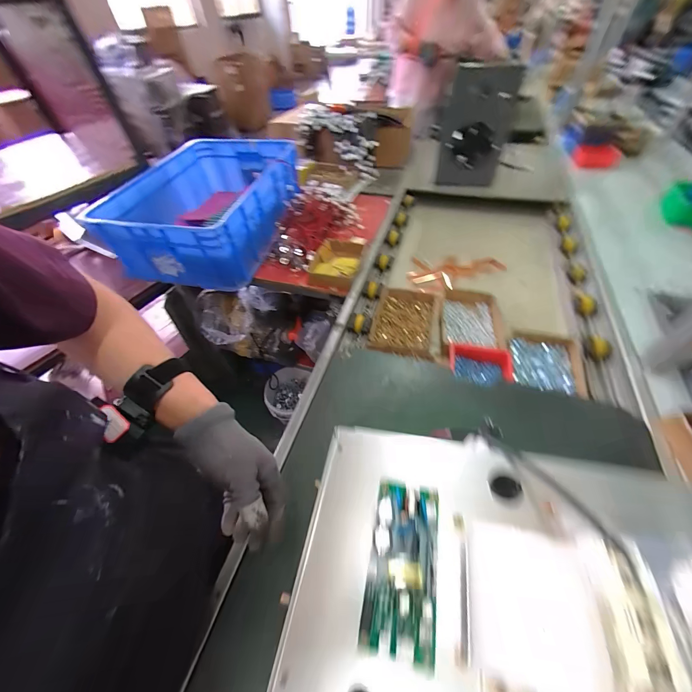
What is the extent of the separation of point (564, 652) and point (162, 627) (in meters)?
0.33

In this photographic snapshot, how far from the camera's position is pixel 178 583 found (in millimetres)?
304

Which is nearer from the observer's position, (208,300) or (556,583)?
(556,583)

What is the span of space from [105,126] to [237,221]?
2.329 ft

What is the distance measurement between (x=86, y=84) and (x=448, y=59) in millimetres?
1725

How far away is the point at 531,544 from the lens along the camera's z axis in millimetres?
203

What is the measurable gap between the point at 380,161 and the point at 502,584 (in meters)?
1.62

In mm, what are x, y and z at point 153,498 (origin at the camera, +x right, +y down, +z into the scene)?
(-219, 174, 331)

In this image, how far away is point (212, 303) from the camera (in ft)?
4.08

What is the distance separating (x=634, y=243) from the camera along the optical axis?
3.257 feet

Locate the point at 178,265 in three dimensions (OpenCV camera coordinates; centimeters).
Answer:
(-47.3, -22.8, 82.1)

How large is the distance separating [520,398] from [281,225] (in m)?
0.91

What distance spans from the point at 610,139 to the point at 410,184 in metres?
0.93

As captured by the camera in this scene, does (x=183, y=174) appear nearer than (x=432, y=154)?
Yes

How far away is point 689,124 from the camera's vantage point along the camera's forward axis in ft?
4.75

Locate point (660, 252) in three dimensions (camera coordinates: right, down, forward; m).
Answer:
(0.943, -0.280, 0.872)

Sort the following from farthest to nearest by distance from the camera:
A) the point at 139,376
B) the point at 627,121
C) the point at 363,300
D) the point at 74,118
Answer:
the point at 627,121
the point at 74,118
the point at 363,300
the point at 139,376

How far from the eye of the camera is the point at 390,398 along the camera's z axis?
60.5cm

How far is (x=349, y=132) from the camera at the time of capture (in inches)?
47.27

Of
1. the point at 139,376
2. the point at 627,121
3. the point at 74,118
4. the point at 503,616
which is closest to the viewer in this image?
the point at 503,616

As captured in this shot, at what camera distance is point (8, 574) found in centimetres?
15.3

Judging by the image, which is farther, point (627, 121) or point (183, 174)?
point (627, 121)

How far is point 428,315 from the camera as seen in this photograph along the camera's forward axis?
81.4 cm
